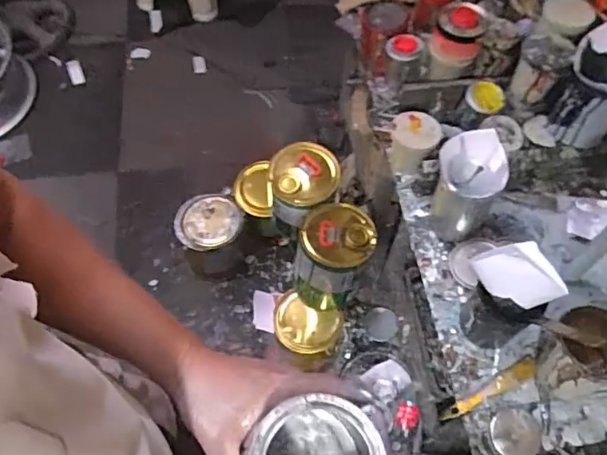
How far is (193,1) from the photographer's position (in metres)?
2.020

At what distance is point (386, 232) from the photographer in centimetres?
166.8

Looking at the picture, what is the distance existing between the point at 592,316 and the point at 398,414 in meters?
0.700

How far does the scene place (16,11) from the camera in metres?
2.003

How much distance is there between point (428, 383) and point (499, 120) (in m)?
0.660

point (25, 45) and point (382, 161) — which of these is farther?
point (25, 45)

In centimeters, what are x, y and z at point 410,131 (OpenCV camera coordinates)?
(21.5, -19.4, 110.7)

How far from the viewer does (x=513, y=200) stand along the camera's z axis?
3.593 feet

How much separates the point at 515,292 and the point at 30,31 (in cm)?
197.8

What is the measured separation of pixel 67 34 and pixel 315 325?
4.878ft

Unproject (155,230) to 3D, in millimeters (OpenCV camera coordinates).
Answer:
(-470, 9, 1738)

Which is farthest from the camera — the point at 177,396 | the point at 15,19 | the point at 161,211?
the point at 15,19

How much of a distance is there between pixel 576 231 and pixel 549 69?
31.7 centimetres

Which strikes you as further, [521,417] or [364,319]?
[364,319]

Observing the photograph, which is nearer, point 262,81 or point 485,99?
point 485,99

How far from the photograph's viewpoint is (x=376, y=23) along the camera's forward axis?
3.994 ft

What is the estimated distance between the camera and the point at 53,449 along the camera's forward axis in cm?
28.5

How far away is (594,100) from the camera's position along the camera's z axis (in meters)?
0.996

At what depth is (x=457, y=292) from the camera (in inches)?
39.17

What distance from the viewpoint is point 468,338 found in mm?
945

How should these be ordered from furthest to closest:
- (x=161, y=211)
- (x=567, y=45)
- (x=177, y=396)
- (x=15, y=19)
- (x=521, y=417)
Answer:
(x=15, y=19) > (x=161, y=211) > (x=567, y=45) > (x=521, y=417) > (x=177, y=396)

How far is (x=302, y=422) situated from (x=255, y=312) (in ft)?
3.556

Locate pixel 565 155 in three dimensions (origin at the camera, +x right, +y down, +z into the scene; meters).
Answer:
(0.507, -0.140, 1.065)
